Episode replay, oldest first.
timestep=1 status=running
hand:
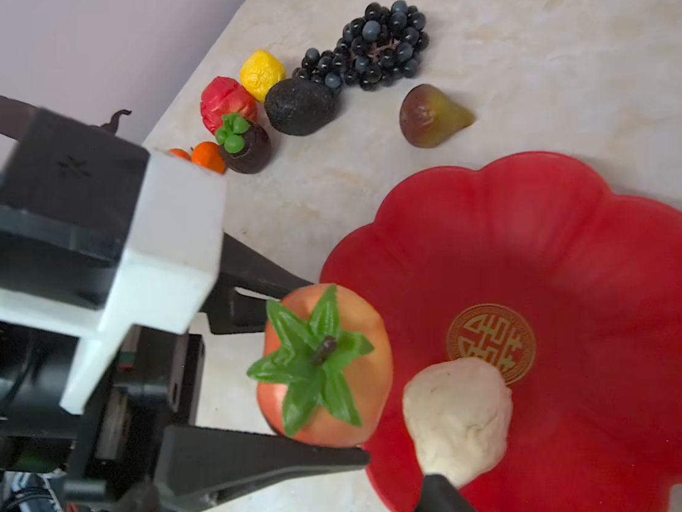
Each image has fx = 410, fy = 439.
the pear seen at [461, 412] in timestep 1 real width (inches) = 2.6
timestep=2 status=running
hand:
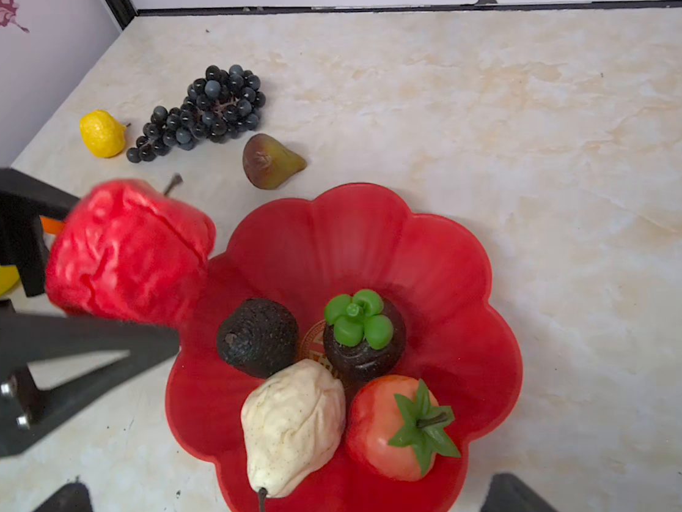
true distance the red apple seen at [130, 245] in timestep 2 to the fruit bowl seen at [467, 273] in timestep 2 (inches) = 9.4
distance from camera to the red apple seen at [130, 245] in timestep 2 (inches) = 6.7
